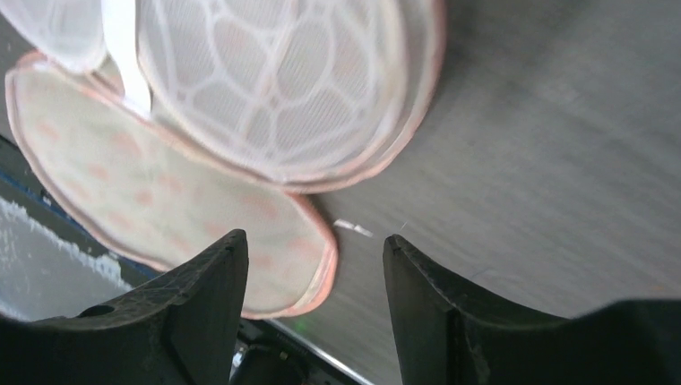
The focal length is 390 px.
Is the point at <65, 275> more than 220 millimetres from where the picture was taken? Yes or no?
yes
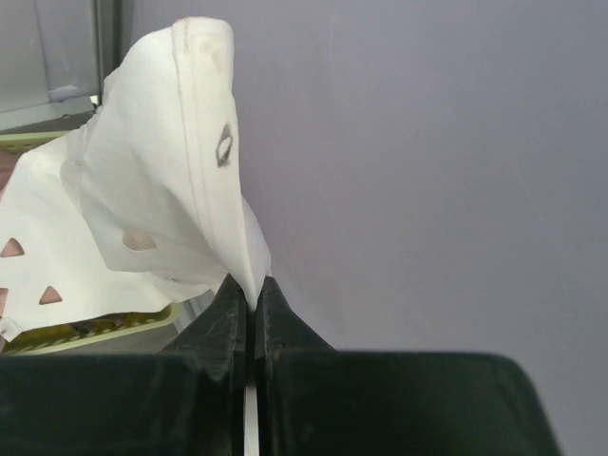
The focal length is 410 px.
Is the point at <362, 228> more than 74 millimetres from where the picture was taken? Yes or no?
yes
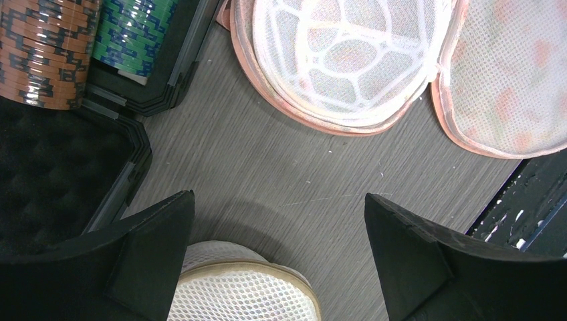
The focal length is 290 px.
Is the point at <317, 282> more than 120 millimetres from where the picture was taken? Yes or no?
yes
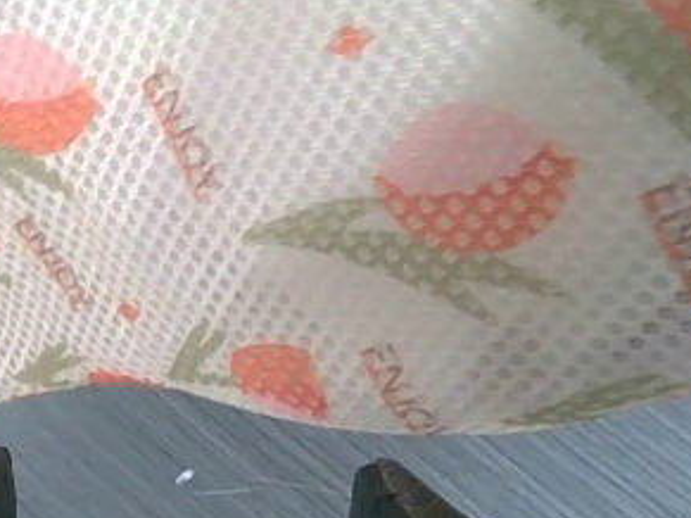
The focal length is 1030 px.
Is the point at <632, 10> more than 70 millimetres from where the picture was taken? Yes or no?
yes
